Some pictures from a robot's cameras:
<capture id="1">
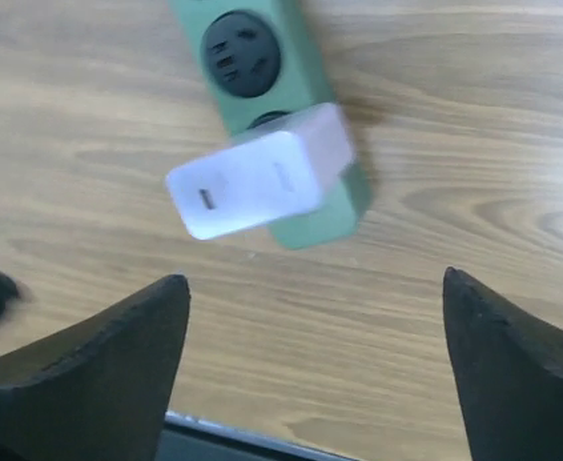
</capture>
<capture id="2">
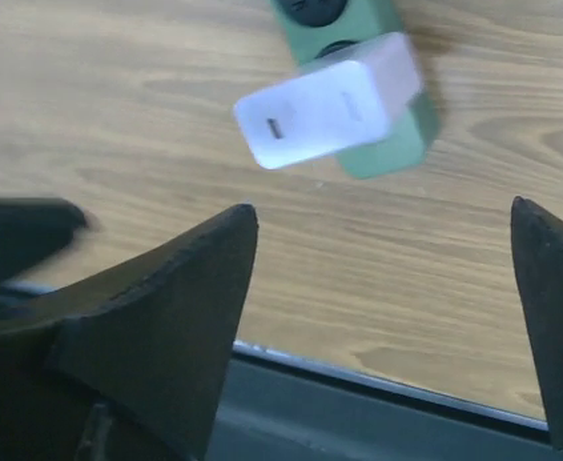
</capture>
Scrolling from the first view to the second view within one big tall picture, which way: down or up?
Down
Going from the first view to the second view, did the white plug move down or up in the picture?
Up
